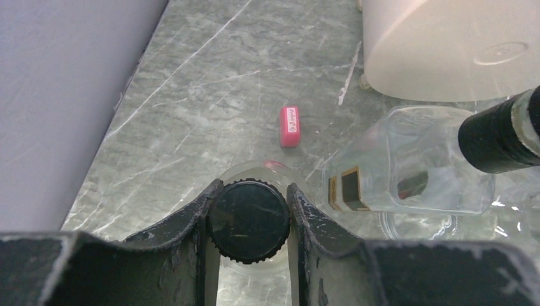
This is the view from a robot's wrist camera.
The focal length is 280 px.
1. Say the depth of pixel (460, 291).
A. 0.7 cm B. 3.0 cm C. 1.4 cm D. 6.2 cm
B. 3.0 cm
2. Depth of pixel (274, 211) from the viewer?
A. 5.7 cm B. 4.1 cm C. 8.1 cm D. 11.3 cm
D. 11.3 cm
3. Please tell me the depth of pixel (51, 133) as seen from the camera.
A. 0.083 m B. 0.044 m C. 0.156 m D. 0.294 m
D. 0.294 m
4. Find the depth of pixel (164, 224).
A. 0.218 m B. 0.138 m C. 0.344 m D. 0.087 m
D. 0.087 m
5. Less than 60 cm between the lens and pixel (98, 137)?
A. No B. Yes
B. Yes
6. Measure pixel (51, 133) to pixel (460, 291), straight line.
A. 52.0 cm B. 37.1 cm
B. 37.1 cm
